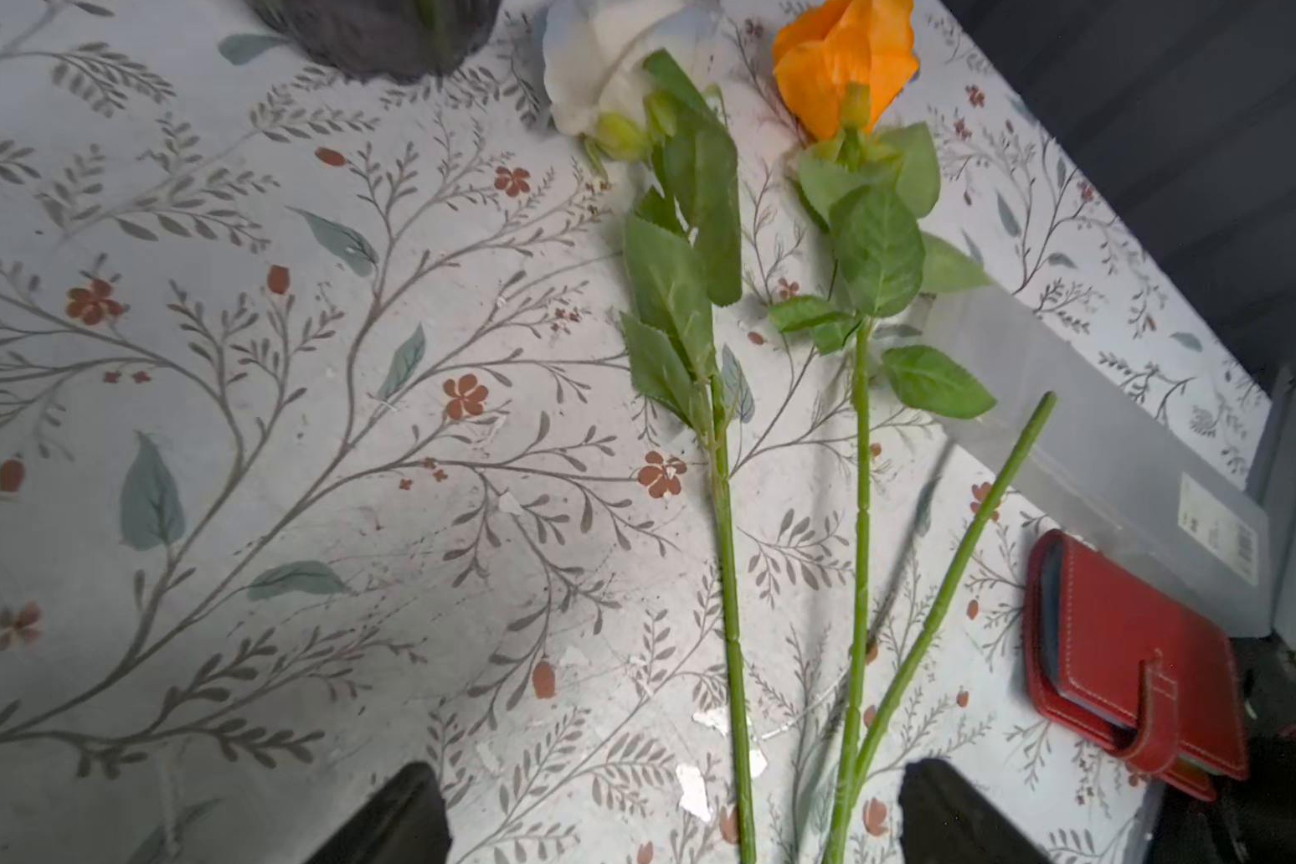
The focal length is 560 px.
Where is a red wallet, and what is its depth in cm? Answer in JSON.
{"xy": [1128, 664], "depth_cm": 23.8}
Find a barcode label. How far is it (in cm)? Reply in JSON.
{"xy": [1206, 521], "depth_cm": 27.4}
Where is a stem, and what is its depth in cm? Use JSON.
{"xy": [721, 440], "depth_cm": 21.1}
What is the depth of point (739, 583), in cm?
21.2
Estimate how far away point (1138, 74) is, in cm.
36.0
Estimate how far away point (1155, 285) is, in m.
0.36
